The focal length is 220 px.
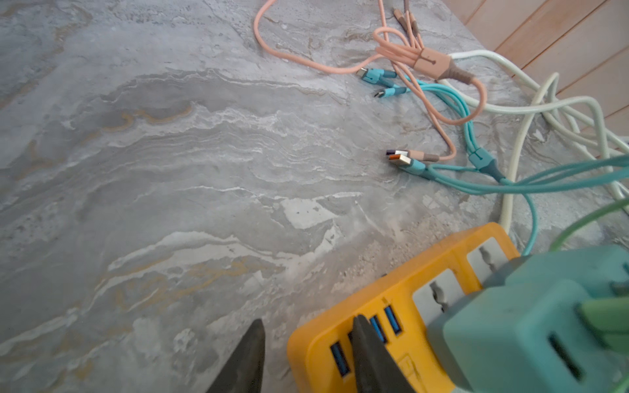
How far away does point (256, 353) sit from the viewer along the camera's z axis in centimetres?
7.6

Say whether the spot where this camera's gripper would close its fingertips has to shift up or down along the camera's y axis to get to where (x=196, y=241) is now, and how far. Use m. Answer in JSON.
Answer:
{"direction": "up", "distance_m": 0.031}

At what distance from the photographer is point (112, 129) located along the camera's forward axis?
11.9 cm

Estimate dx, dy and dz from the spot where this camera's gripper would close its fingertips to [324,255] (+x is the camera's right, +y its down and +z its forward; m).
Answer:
(0.009, -0.020, 0.037)

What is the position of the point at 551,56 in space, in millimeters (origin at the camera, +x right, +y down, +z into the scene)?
(386, -215, 351)

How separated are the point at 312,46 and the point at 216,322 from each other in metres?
0.21

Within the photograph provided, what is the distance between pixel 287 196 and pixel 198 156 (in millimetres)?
57

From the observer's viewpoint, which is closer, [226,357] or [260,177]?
[226,357]

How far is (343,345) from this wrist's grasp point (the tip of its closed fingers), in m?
0.02

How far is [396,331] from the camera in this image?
0.305 ft

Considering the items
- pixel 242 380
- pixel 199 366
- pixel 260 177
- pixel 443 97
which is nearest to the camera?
pixel 242 380

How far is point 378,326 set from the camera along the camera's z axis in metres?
0.09

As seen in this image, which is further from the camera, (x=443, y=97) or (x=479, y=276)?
(x=443, y=97)

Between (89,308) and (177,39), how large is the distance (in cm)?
16.1

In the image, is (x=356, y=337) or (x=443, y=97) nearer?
(x=356, y=337)

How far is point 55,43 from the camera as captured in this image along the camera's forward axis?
0.13 meters

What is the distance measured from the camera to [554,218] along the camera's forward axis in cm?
22.9

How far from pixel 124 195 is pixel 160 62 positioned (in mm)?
89

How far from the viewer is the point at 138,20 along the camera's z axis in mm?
149

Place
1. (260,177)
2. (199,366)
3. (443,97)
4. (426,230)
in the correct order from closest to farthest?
(199,366) → (260,177) → (426,230) → (443,97)

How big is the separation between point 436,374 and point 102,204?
16.6 cm

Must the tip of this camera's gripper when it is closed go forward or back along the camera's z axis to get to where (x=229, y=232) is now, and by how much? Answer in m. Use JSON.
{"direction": "forward", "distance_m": 0.025}

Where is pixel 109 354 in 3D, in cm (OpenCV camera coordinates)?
(-8.0, 5.8, 8.8)

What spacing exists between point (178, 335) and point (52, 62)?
15.4 centimetres

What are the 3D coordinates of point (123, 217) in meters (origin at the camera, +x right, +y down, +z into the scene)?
(-0.090, 0.008, 0.106)

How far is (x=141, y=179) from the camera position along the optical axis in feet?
0.38

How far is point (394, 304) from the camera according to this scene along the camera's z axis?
9.5 cm
